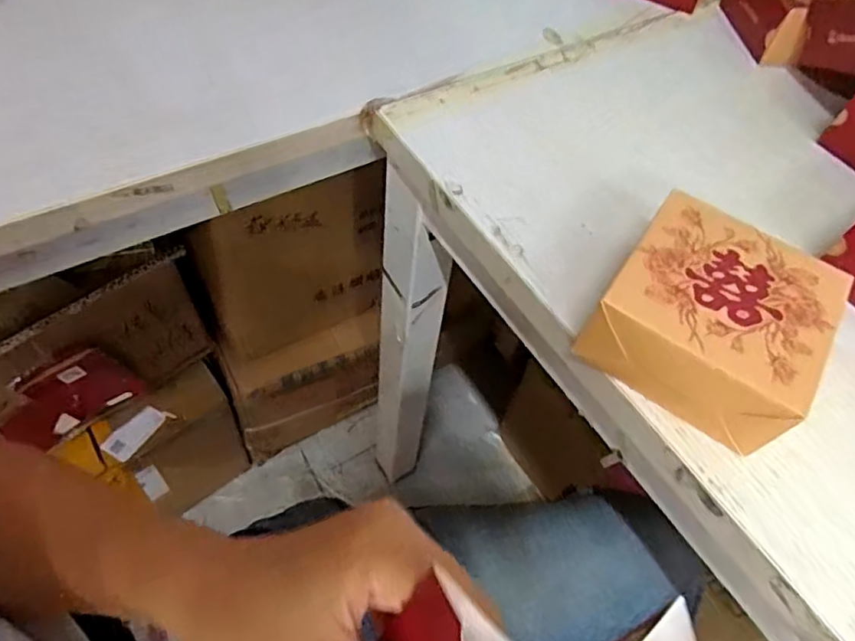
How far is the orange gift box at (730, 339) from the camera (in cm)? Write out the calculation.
Edges: (621, 267), (819, 387)
True size ≈ 12.5 cm
Size in the image = sqrt((819 - 621)^2 + (387 - 267)^2) = 232 px
Focal length ≈ 600 px
Distance from the camera = focal length * true size / size in the image = 600 * 12.5 / 232 = 32.3 cm
